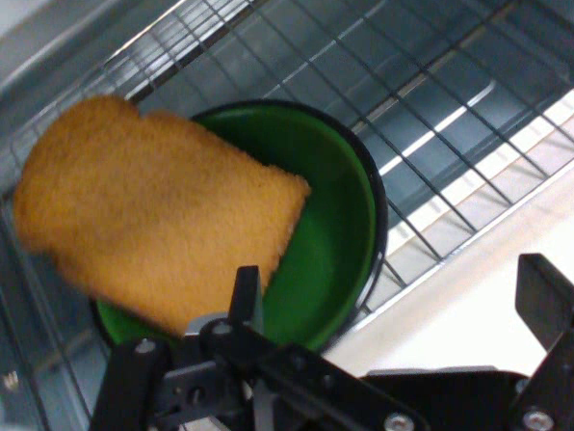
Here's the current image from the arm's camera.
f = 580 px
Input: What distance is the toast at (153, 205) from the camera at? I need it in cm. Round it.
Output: about 32 centimeters
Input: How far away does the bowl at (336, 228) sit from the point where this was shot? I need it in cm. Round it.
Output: about 33 centimeters
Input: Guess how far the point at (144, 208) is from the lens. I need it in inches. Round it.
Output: about 12 inches
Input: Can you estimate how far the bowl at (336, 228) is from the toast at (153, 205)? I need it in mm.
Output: about 103 millimeters
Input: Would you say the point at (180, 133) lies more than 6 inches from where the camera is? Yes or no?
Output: yes
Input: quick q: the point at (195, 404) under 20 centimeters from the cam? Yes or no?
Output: yes
